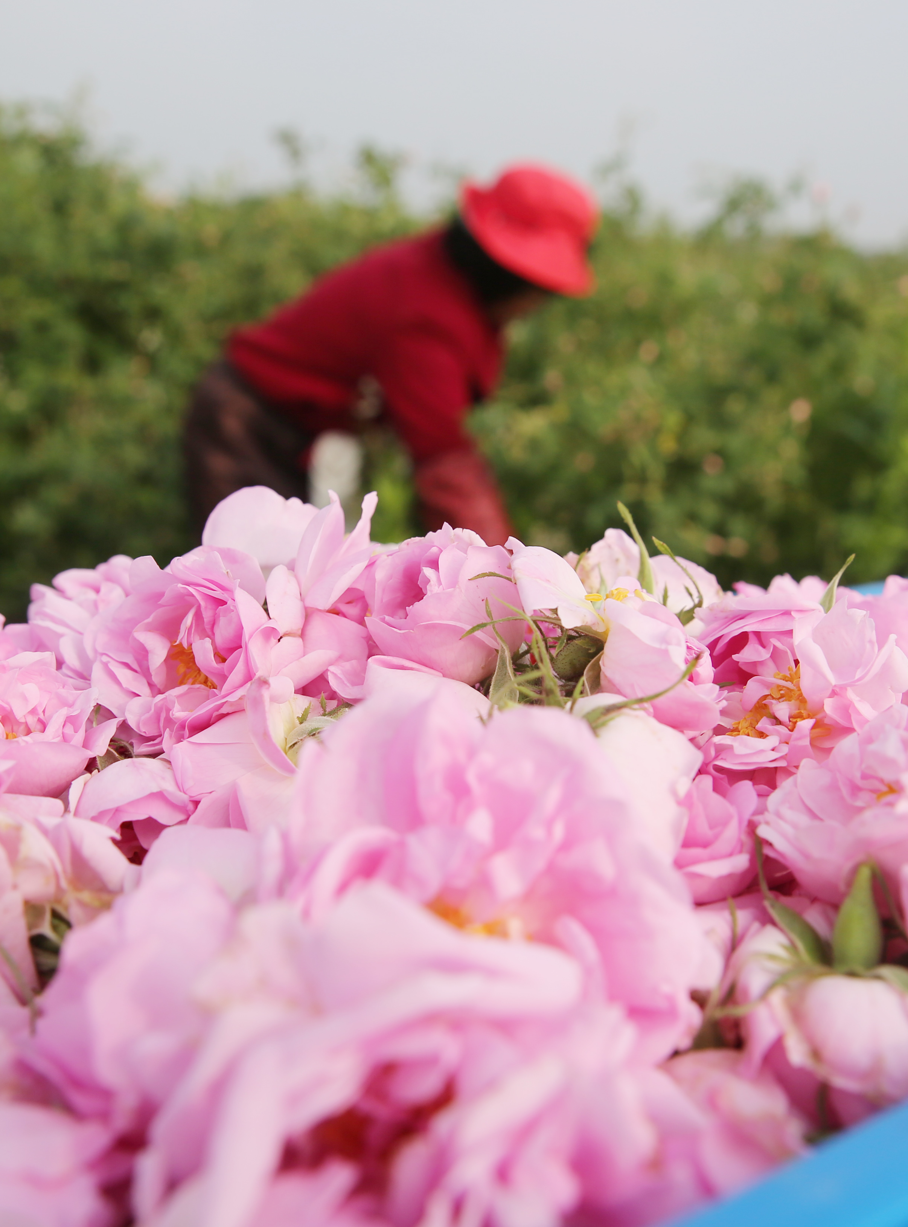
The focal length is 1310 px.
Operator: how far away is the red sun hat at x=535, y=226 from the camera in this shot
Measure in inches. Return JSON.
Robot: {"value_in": 111.7}
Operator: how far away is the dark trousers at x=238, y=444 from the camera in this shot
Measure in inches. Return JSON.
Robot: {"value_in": 115.7}
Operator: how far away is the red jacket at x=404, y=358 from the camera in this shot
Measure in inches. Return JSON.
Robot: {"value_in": 107.8}
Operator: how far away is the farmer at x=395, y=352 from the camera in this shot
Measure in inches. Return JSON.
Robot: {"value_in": 108.1}
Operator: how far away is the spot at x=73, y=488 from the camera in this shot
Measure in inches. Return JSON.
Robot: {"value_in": 133.1}
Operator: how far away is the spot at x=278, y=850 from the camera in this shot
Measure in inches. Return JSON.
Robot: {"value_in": 45.9}
